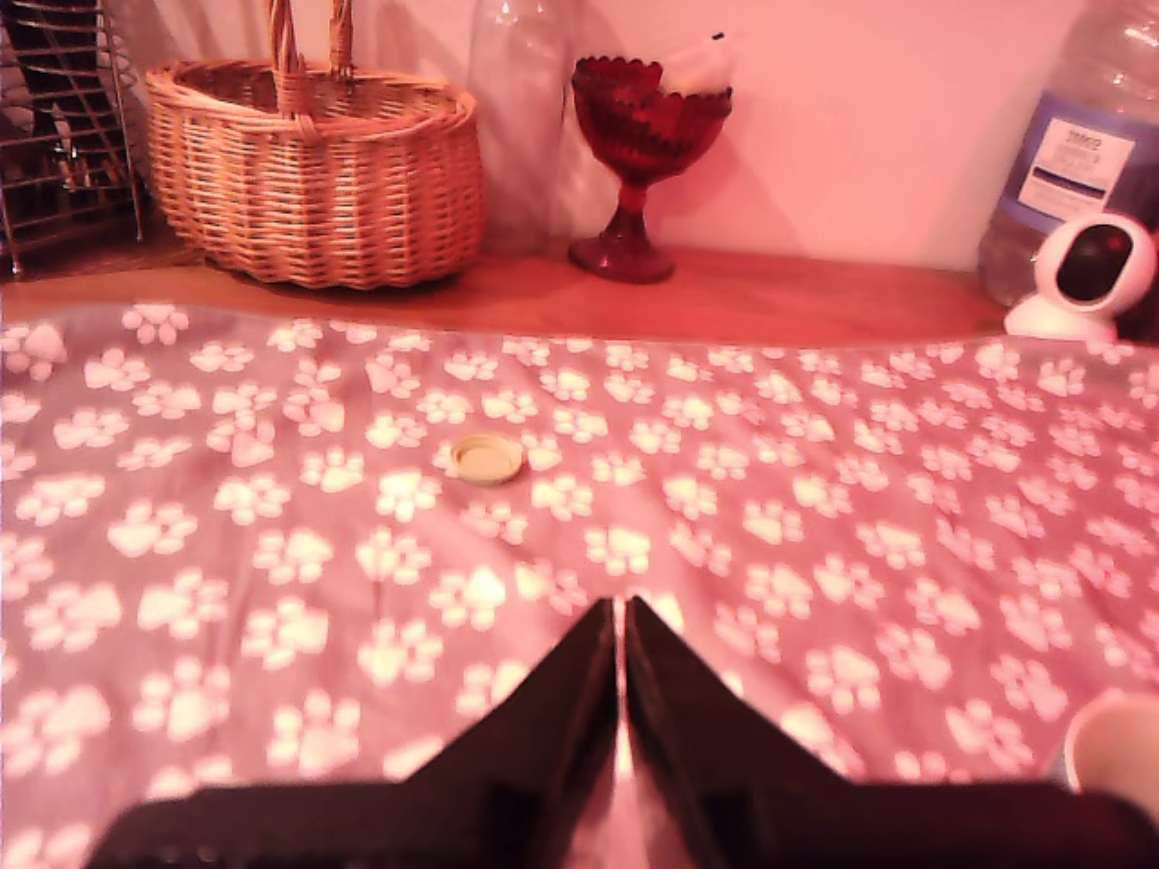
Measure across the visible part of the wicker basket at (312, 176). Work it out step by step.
Physical size ≈ 21.1 cm
Opposite edges: (153, 153), (477, 135)
Apparent size = sqrt((477 - 153)^2 + (153 - 135)^2) = 324 px
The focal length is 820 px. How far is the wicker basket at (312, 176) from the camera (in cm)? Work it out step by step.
Depth = focal length * physical size / apparent size = 820 * 21.1 / 324 = 53.4 cm
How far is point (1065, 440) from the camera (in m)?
0.544
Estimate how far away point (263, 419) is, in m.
0.428
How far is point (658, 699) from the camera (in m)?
0.093
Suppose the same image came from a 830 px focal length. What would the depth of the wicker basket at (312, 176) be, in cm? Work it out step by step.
Depth = focal length * physical size / apparent size = 830 * 21.1 / 324 = 54.1 cm
